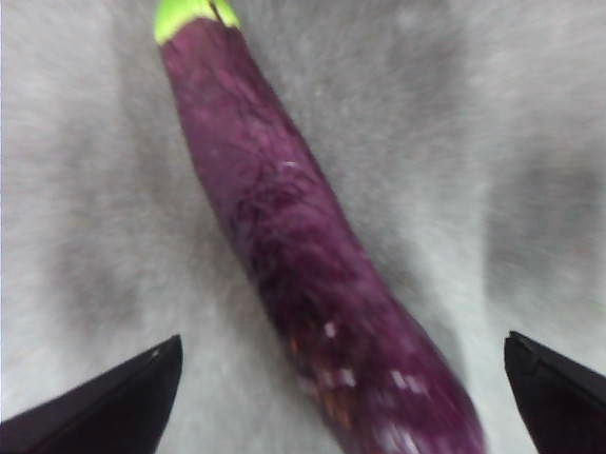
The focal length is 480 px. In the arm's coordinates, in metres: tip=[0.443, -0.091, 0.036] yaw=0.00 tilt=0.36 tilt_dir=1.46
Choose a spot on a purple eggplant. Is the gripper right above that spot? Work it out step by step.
Purple eggplant: at (315, 262)
Spot straight below the gripper: (345, 350)
Offset right in the picture ≈ -0.008 m
Offset up in the picture ≈ 0.024 m
Picture right, in the arm's axes = (cos(yaw), sin(yaw)) = (cos(0.00), sin(0.00)) = (1.000, 0.000)
Picture up, in the arm's axes = (-sin(yaw), cos(yaw)) = (0.000, 1.000)
Move = offset right × picture right + offset up × picture up = -0.008 × (1.000, 0.000) + 0.024 × (0.000, 1.000) = (-0.008, 0.024) m
Goal = tip + move = (0.443, -0.091) + (-0.008, 0.024) = (0.435, -0.067) m
Distance to move = √((-0.008)² + 0.024²) = 0.025 m
Lined up (within 0.02 m)? 0.025 ≥ 0.02, so no
